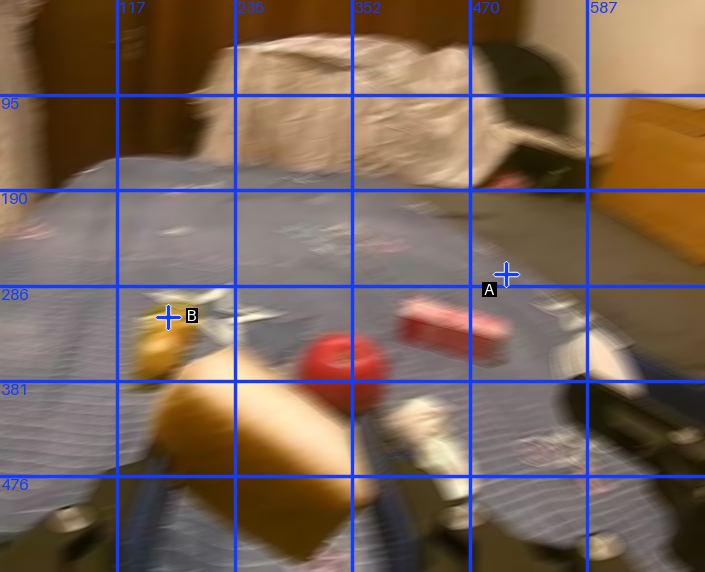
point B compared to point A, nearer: point B
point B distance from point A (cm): 61.3
